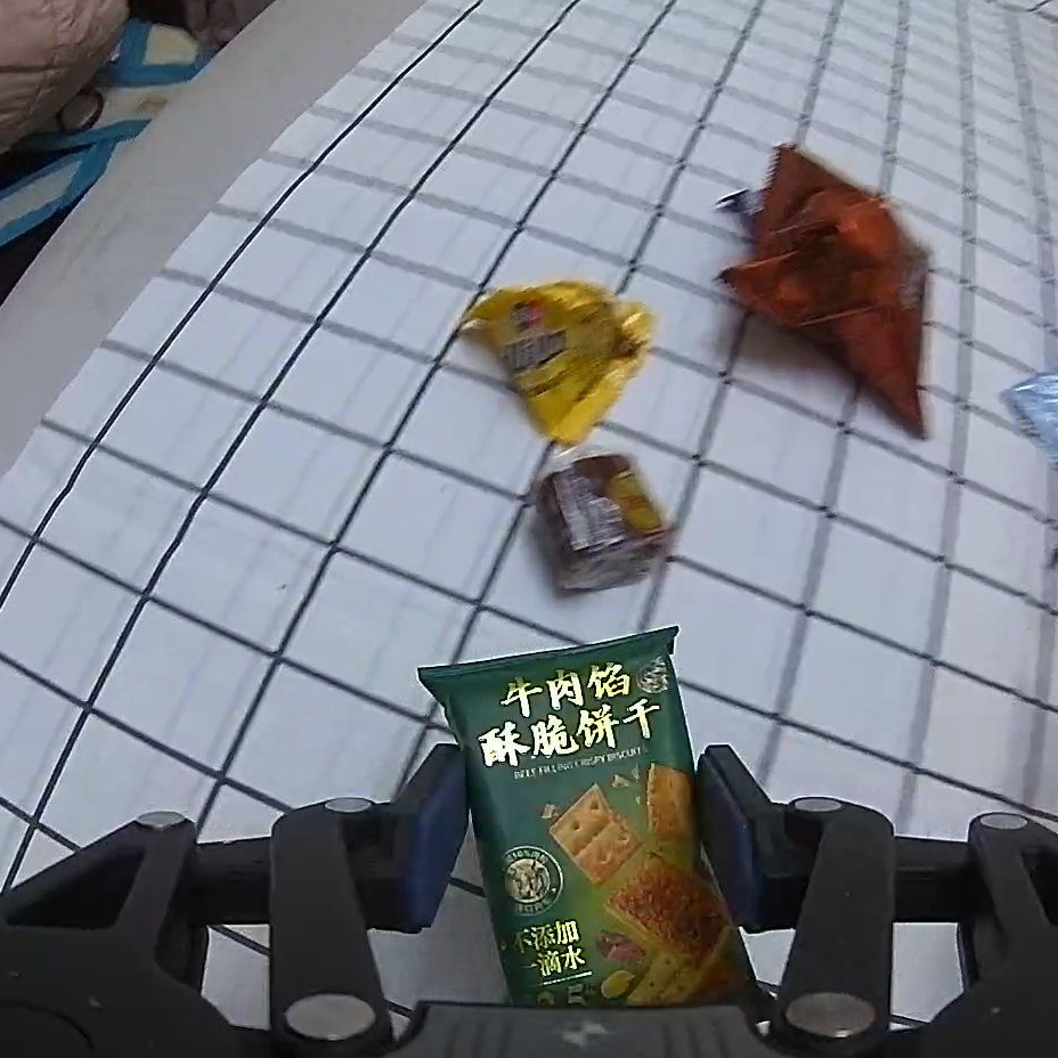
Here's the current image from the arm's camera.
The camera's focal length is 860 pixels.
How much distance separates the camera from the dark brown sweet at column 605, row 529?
Approximately 241 millimeters.

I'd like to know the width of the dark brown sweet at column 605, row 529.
I'd say 33 millimeters.

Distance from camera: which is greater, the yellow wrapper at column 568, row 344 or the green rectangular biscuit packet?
The farther one is the yellow wrapper.

